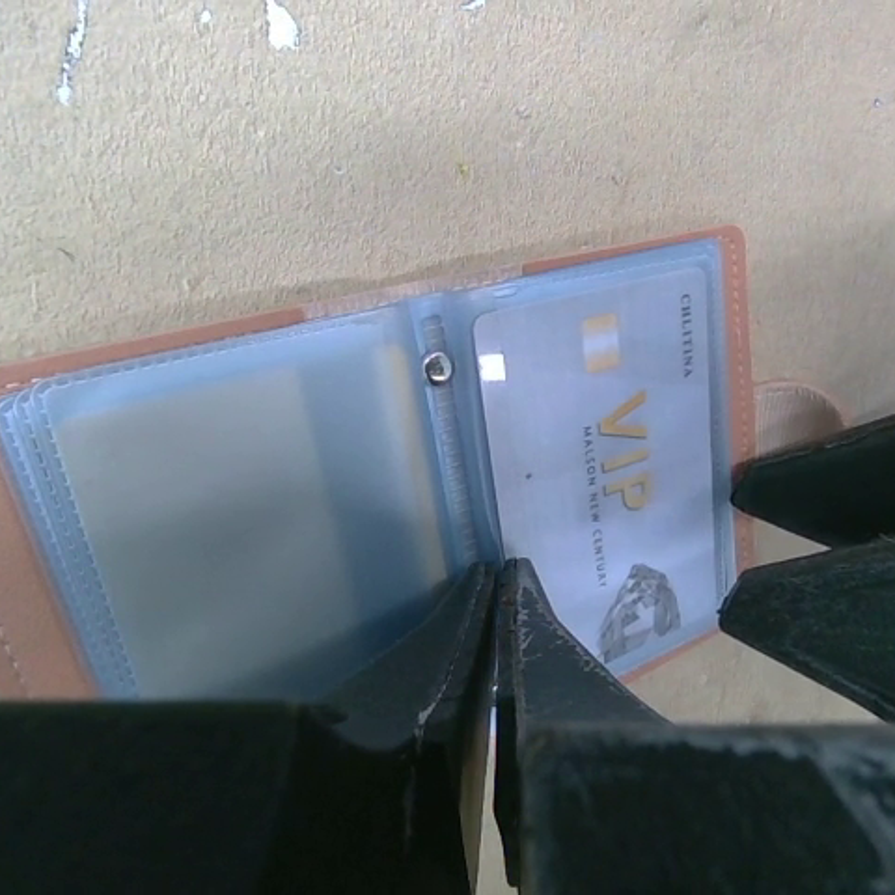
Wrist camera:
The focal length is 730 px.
Operator: Sliding the card holder near (252,508) straight sideways out of the frame, which way is the shorter trip, right or left?
Robot: left
Operator: Which side should I shove the pale VIP credit card near (595,377) from, right or left, so it slides out of the frame across the more distant side edge?
Robot: right
